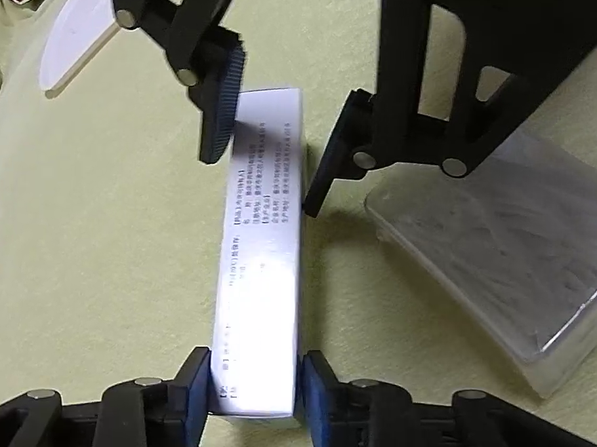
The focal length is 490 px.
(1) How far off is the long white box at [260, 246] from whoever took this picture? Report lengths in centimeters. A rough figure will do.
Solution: 15 cm.
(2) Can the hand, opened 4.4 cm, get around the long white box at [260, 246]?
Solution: Yes
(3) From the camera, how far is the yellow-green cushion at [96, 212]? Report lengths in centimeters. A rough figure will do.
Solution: That's 29 cm.
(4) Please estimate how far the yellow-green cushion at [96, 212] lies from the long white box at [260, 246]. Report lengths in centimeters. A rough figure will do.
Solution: Around 18 cm, point to point.
